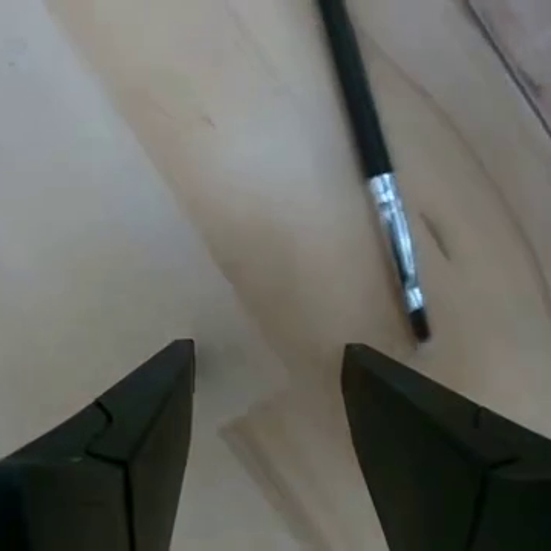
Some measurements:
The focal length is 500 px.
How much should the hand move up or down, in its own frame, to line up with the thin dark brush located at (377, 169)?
3.9 cm up.
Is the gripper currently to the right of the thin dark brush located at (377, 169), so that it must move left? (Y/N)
N.
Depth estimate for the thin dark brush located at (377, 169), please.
11.5 cm.
